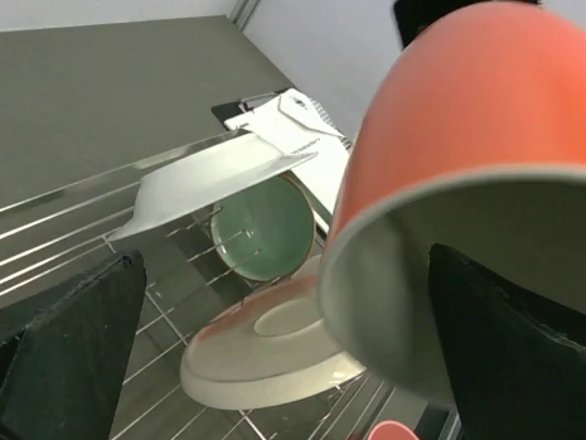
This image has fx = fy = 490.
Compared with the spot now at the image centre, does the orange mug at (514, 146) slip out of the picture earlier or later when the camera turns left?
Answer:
earlier
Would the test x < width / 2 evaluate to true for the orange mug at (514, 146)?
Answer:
no
